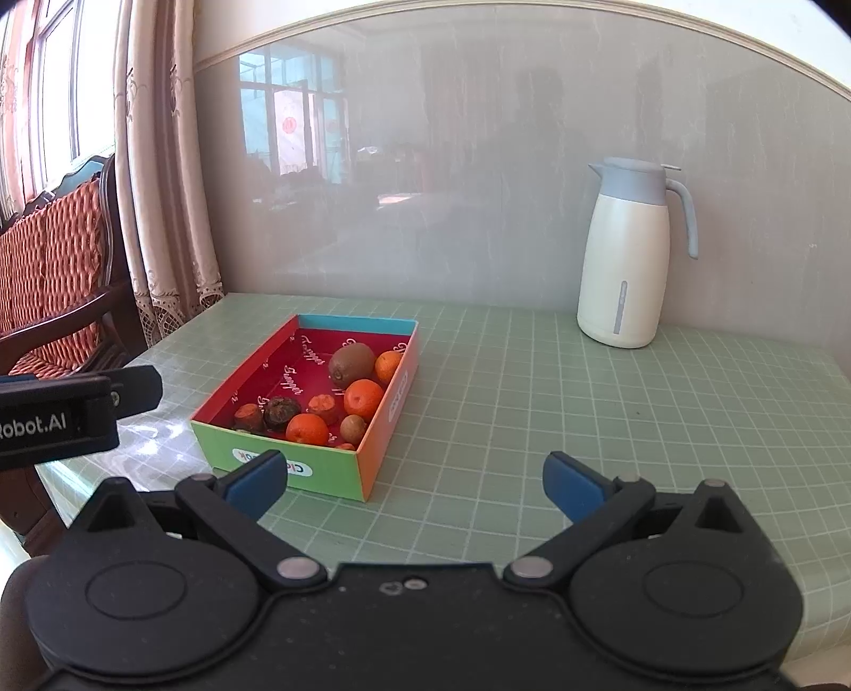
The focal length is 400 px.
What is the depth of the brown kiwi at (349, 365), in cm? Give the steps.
Real span ≈ 5.3 cm
Opposite edges: (330, 374), (374, 354)
Span in pixels = √((374 − 330)² + (374 − 354)²) = 48 px
Depth = focal length × real span / span in pixels = 400 × 5.3 / 48 = 44.2 cm
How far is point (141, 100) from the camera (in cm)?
49.0
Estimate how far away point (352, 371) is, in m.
0.415
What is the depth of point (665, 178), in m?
0.400
